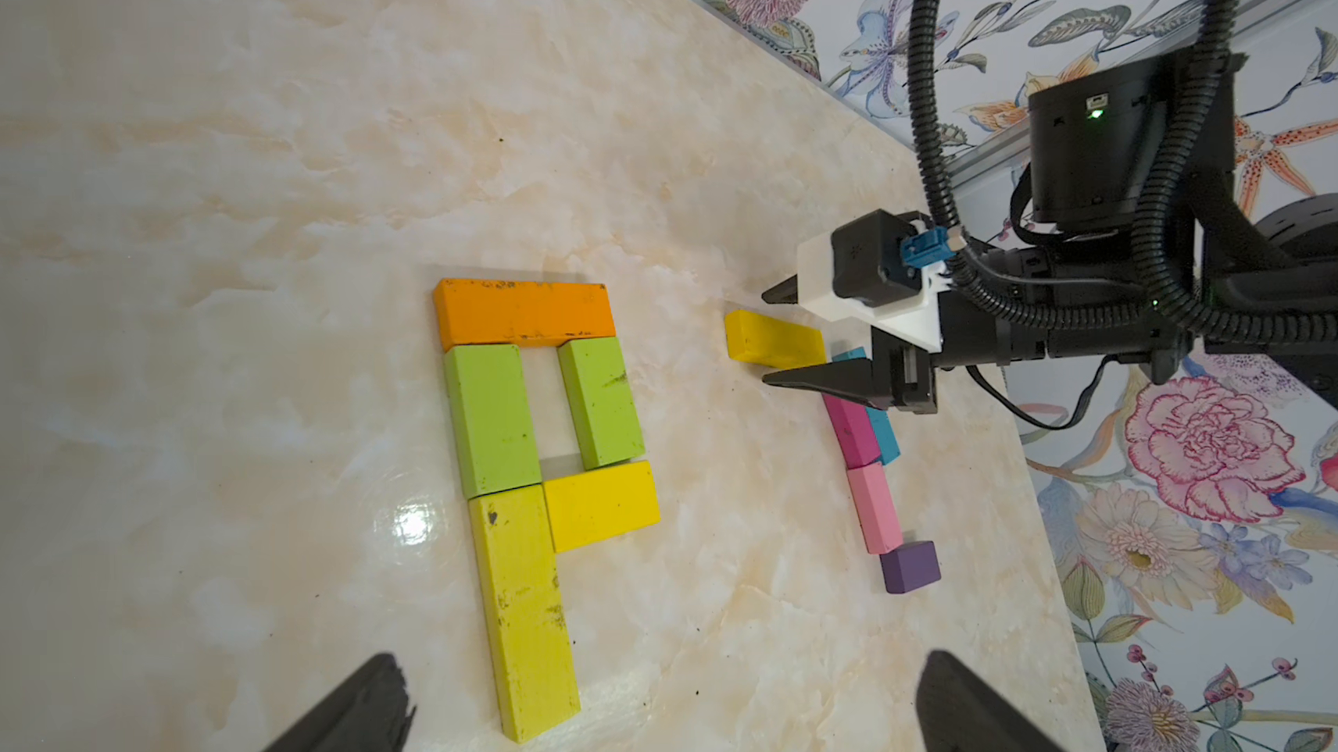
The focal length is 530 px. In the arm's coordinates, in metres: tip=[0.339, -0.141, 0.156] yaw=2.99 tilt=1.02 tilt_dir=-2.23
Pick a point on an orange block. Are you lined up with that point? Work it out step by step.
Orange block: at (525, 309)
Spot straight below the gripper: (432, 644)
Gap right in the image ~ 0.017 m
Gap up in the image ~ 0.134 m
Image right, in the arm's axes = (cos(yaw), sin(yaw)) = (cos(2.99), sin(2.99)) = (-0.989, 0.151)
Image up, in the arm's axes = (-sin(yaw), cos(yaw)) = (-0.151, -0.989)
Move = gap right * image right + gap up * image up = 0.017 * (-0.989, 0.151) + 0.134 * (-0.151, -0.989) = (-0.037, -0.130) m
Target = tip + move = (0.339, -0.141) + (-0.037, -0.130) = (0.302, -0.271) m
Distance to move = sqrt((-0.037)**2 + (-0.130)**2) = 0.135 m
Lined up (within 0.02 m)? 0.135 >= 0.02, so no
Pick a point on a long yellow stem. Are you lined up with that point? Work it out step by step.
Long yellow stem: at (525, 611)
Spot straight below the gripper: (432, 644)
Gap right in the image ~ 0.031 m
Gap up in the image ~ 0.011 m
Image right, in the arm's axes = (cos(yaw), sin(yaw)) = (cos(2.99), sin(2.99)) = (-0.989, 0.151)
Image up, in the arm's axes = (-sin(yaw), cos(yaw)) = (-0.151, -0.989)
Move = gap right * image right + gap up * image up = 0.031 * (-0.989, 0.151) + 0.011 * (-0.151, -0.989) = (-0.032, -0.006) m
Target = tip + move = (0.339, -0.141) + (-0.032, -0.006) = (0.307, -0.147) m
Distance to move = sqrt((-0.032)**2 + (-0.006)**2) = 0.033 m
Lined up (within 0.02 m)? 0.033 >= 0.02, so no
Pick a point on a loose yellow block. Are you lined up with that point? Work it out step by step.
Loose yellow block: at (773, 335)
Spot straight below the gripper: (432, 644)
Gap right in the image ~ 0.194 m
Gap up in the image ~ 0.174 m
Image right, in the arm's axes = (cos(yaw), sin(yaw)) = (cos(2.99), sin(2.99)) = (-0.989, 0.151)
Image up, in the arm's axes = (-sin(yaw), cos(yaw)) = (-0.151, -0.989)
Move = gap right * image right + gap up * image up = 0.194 * (-0.989, 0.151) + 0.174 * (-0.151, -0.989) = (-0.218, -0.143) m
Target = tip + move = (0.339, -0.141) + (-0.218, -0.143) = (0.121, -0.284) m
Distance to move = sqrt((-0.218)**2 + (-0.143)**2) = 0.261 m
Lined up (within 0.02 m)? 0.261 >= 0.02, so no
